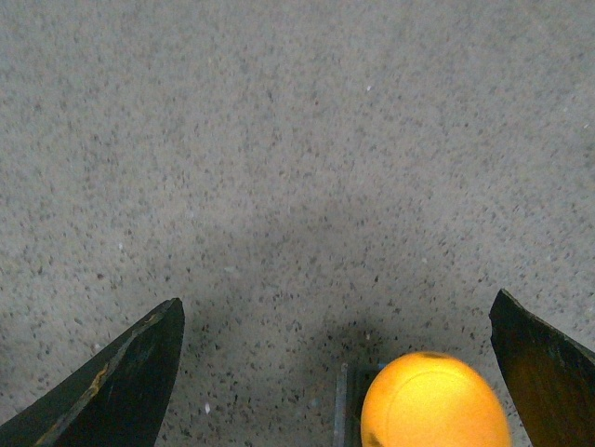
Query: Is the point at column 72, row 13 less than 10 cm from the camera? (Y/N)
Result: N
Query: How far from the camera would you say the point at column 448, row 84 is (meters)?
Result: ~0.248 m
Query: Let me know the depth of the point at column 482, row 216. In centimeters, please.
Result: ~20.5 cm
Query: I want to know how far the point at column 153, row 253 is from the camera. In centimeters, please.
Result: ~17.9 cm
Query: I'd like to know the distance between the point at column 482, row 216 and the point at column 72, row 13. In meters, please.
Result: ~0.293 m
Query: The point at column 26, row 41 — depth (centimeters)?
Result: ~23.3 cm
